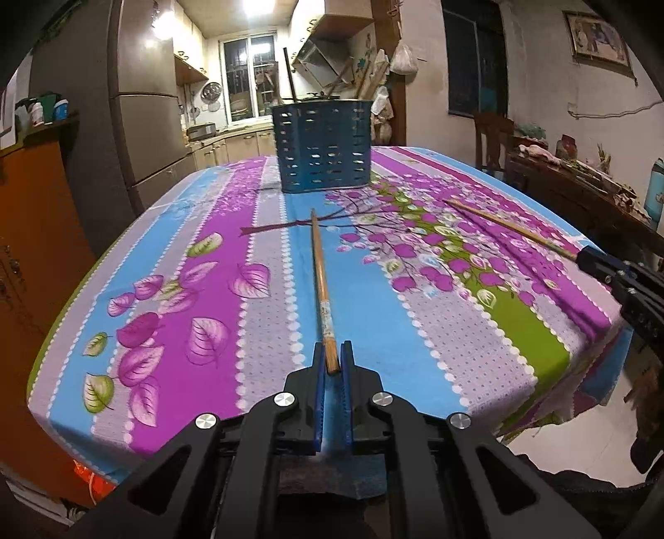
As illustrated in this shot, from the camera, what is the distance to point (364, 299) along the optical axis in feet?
0.599

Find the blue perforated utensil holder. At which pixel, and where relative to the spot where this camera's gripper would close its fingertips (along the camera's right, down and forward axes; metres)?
[323,147], offset (-0.011, -0.231, 0.205)

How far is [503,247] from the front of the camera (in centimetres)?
23.1

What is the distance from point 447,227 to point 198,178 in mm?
624

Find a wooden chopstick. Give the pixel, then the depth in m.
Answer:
(321,282), 0.185 m

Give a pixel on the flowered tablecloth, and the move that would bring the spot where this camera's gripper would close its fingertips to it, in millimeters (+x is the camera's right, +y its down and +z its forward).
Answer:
[174,290], offset (-144, -27, 73)

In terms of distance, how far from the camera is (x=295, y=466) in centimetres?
9.7

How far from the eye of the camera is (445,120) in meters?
1.386

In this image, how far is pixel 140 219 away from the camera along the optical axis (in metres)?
0.387

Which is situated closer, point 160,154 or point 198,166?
point 160,154

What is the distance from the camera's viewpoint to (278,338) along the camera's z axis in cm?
15.9

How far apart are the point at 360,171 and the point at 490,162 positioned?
1898 millimetres

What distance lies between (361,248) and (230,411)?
0.177 metres

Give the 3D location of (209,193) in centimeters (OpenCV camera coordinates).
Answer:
(-23.7, -17.5, 43.8)

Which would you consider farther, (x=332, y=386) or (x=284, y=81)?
(x=284, y=81)

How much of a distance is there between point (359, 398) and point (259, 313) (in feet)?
0.373

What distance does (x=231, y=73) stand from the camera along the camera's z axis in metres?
2.381

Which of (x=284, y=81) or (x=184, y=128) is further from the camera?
(x=284, y=81)

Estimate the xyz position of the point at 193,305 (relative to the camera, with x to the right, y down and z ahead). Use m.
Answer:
(-0.112, 0.019, 0.186)

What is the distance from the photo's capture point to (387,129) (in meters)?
1.419
